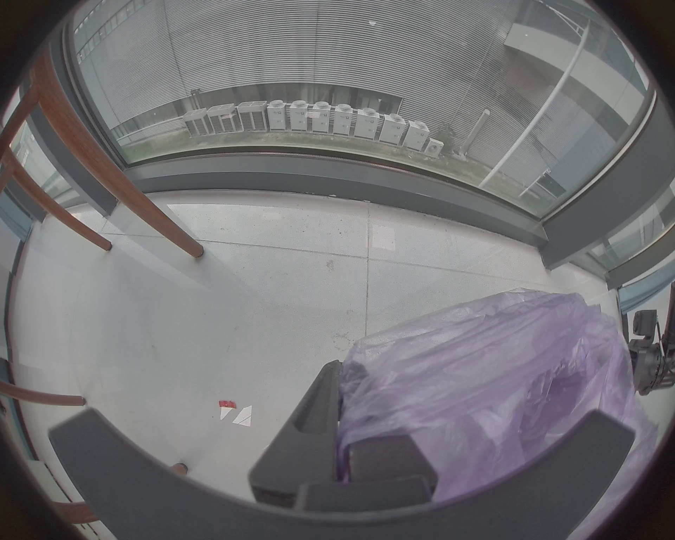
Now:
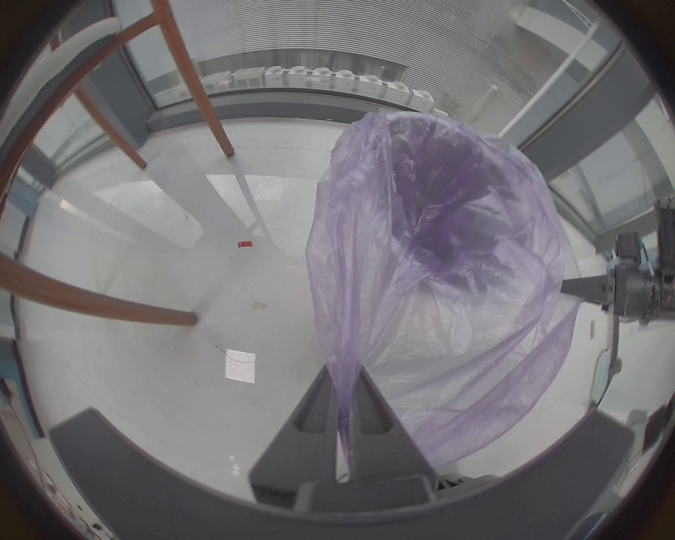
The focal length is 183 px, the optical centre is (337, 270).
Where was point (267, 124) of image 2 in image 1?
[250, 202]
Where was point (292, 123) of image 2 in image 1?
[284, 201]
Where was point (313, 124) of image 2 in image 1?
[312, 203]
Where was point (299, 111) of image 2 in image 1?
[292, 184]
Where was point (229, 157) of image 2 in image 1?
[198, 259]
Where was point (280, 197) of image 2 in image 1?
[267, 338]
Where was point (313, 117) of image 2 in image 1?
[312, 192]
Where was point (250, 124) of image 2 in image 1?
[229, 201]
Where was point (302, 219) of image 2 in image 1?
[299, 375]
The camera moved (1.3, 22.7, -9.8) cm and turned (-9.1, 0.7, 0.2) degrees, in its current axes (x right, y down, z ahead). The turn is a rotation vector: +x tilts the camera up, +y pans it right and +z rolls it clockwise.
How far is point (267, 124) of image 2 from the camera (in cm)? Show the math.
Same point in image 1: (250, 202)
Lens distortion: too large to triangulate
Depth by eye ≈ 43.0 cm
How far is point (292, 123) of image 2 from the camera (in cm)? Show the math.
Same point in image 1: (284, 201)
Lens distortion: too large to triangulate
Depth by eye ≈ 43.9 cm
